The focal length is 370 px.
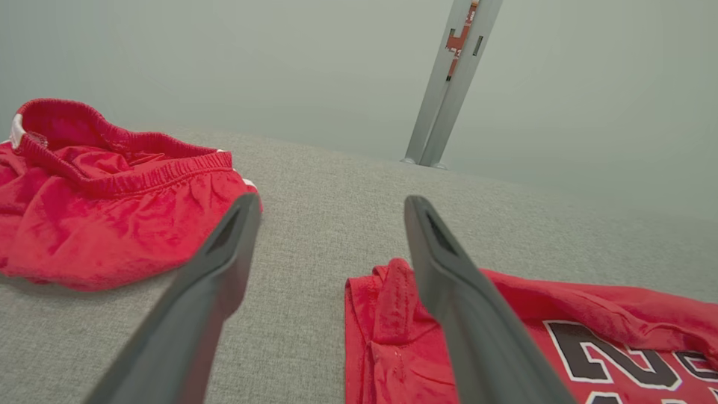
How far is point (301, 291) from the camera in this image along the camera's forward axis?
240mm

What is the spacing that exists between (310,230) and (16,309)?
0.19m

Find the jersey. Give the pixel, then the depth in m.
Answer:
(589, 304), 0.257 m

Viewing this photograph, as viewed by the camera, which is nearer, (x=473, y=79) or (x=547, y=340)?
(x=547, y=340)

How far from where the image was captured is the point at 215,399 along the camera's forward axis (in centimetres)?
17.6

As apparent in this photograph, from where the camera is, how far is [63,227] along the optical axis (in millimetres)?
215

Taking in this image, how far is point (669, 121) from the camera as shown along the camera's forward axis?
74.9 centimetres

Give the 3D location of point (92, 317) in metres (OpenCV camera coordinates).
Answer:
(-0.151, 0.066, 0.192)

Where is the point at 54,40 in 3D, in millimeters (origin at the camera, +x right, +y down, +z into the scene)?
(-574, -306, 607)

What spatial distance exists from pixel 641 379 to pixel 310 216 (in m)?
0.25

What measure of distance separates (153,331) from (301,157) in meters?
0.35

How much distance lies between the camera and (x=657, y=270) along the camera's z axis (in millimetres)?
362

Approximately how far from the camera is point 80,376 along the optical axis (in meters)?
0.17

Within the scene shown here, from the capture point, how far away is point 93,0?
0.58 metres

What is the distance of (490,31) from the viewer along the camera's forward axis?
64.8 centimetres

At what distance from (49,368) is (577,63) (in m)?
0.82

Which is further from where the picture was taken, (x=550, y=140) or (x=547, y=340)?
(x=550, y=140)

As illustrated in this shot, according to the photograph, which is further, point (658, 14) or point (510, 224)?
point (658, 14)
